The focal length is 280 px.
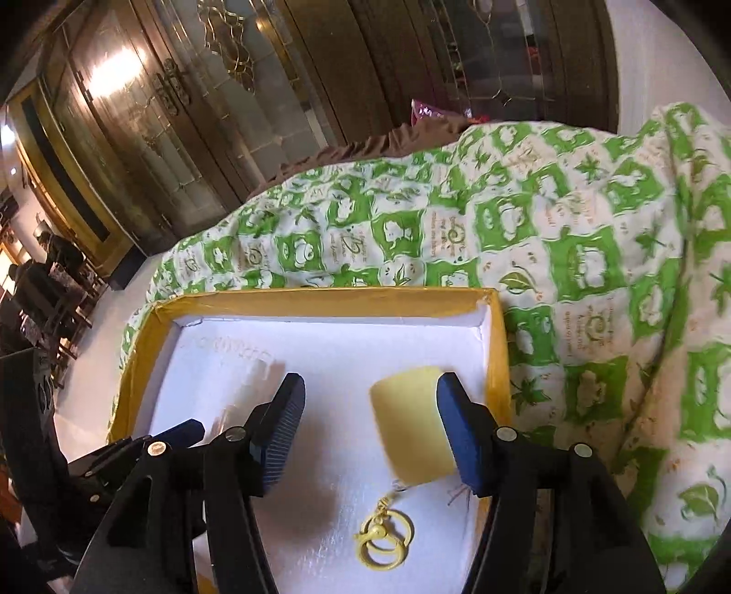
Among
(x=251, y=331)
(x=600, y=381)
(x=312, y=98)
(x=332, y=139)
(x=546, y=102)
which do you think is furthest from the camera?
(x=332, y=139)

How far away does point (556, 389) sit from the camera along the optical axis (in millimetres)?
131

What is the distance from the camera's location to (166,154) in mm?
1069

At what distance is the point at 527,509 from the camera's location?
0.042 metres

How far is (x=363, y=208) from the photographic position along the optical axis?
8.73 inches

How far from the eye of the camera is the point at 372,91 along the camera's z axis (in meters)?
0.693

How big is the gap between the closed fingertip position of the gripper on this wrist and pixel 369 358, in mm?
55

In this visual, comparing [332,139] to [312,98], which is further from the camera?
[332,139]

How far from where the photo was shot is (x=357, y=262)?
21.9 centimetres

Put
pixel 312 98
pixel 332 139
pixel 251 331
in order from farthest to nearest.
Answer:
pixel 332 139, pixel 312 98, pixel 251 331

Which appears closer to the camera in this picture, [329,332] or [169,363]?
[329,332]

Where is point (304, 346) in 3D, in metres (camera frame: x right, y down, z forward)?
(-0.047, 0.028, 0.205)

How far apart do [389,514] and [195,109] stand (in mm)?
1452

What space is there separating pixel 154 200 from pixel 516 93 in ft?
6.871

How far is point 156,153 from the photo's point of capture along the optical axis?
1066 millimetres

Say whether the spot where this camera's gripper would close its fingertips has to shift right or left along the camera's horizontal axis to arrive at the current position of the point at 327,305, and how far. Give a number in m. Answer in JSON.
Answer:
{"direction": "left", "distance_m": 0.028}

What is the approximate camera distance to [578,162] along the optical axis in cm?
14.6

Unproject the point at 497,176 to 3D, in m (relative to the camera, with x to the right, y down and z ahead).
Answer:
(0.120, -0.122, 0.217)

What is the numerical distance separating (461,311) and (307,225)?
0.482 ft

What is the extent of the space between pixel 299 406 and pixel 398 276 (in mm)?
121

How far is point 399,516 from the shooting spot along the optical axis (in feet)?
0.412

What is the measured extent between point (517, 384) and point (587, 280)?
0.074m

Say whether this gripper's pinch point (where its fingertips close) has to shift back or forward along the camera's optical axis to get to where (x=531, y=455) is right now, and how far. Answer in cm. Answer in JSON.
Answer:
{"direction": "back", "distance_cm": 6.9}

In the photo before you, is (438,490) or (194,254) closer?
(438,490)

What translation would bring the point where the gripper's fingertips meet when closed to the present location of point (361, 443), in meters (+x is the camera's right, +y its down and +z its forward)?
(-0.005, 0.045, 0.027)

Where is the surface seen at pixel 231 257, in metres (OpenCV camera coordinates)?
(-0.123, -0.047, 0.231)

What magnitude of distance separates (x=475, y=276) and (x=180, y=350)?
0.283m
